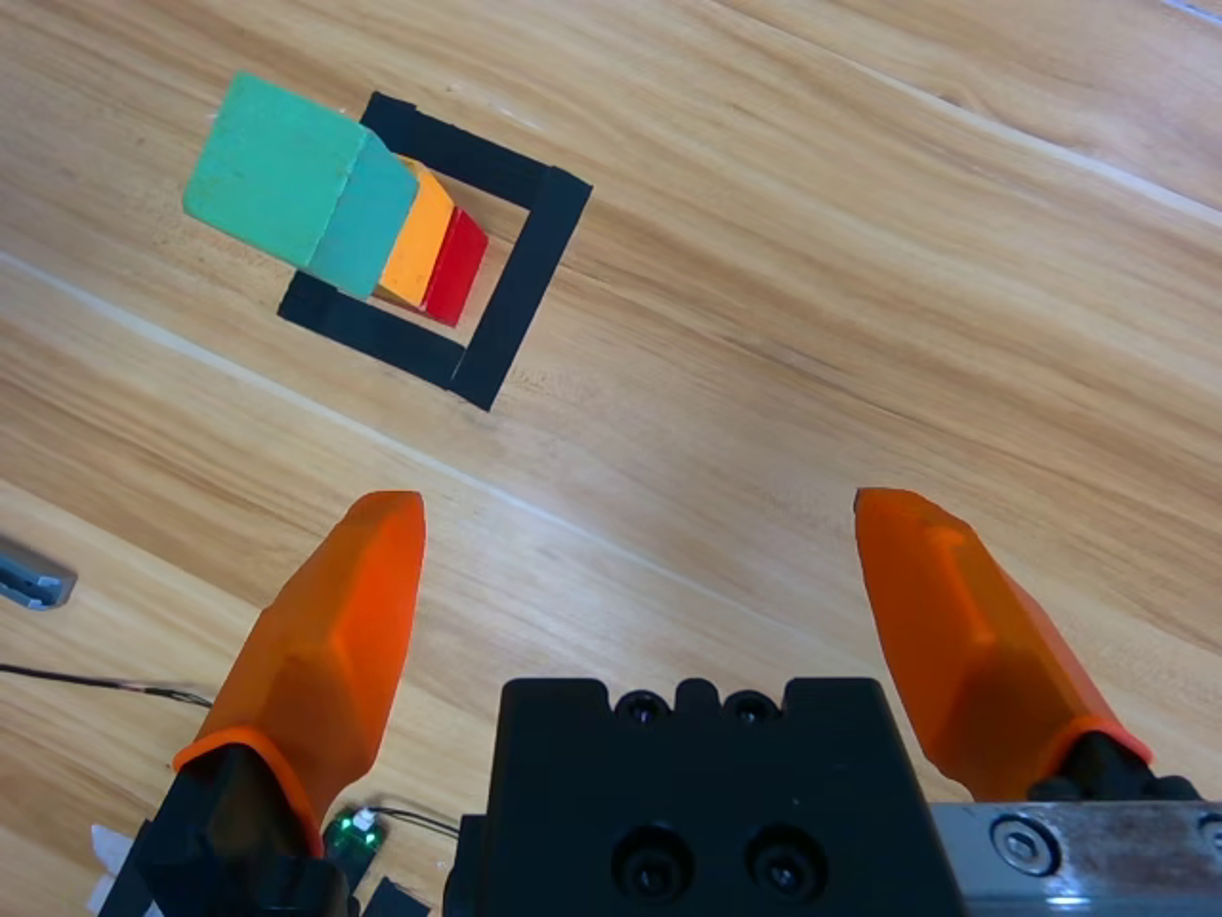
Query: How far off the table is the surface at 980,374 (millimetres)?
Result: around 0 mm
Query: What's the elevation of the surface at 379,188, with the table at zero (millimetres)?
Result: around 106 mm
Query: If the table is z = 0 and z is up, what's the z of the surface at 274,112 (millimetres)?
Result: around 120 mm
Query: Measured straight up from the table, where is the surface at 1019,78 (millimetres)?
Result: around 0 mm
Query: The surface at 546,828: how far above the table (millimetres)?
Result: around 242 mm
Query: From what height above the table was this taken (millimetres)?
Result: around 309 mm
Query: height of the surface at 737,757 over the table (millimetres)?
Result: around 234 mm
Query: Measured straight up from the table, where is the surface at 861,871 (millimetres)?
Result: around 244 mm
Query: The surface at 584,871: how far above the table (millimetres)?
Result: around 245 mm
